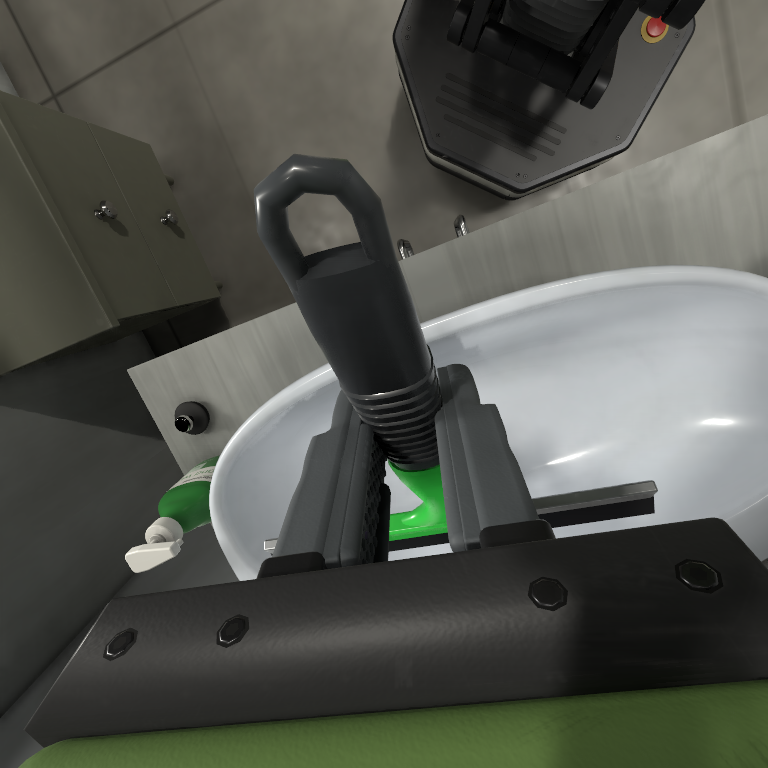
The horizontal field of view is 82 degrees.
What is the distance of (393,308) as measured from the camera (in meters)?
0.081

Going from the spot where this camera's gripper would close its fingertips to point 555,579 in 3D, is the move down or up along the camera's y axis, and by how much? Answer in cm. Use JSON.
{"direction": "down", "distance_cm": 1.7}

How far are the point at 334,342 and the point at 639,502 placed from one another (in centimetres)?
22.5

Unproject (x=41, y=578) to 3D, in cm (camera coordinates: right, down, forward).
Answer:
(-68.8, 39.1, 87.8)

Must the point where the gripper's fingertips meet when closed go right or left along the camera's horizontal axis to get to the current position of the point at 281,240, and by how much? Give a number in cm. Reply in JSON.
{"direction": "left", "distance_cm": 2.5}

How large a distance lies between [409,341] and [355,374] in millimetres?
15

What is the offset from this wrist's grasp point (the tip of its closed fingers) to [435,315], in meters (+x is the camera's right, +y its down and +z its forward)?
(0.045, -0.081, 0.306)

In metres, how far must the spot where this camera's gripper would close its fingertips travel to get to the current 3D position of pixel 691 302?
0.302

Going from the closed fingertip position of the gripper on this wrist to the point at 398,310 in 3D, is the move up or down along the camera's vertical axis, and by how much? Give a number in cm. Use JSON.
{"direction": "up", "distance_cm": 2.3}

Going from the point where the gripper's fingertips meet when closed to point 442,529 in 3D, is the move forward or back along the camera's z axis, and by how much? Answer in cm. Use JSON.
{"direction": "forward", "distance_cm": 9.0}

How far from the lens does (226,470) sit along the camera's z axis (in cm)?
39.1

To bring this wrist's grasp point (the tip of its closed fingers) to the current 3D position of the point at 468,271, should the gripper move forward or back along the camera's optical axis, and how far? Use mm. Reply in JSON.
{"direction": "forward", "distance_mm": 289}

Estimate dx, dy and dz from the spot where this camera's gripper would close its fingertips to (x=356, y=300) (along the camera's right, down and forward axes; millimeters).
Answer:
(-14, -24, -75)

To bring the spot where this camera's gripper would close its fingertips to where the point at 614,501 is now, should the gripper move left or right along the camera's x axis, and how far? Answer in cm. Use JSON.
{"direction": "right", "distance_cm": 11.5}

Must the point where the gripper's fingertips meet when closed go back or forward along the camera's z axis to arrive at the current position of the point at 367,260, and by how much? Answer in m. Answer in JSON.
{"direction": "back", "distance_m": 0.080}

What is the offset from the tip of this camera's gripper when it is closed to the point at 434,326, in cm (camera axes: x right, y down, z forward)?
(2.9, -5.2, 17.4)

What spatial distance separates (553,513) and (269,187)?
0.776ft

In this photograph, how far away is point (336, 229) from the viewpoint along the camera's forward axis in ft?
3.985

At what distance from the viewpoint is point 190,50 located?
3.695ft

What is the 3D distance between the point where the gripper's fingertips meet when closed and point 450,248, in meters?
0.324
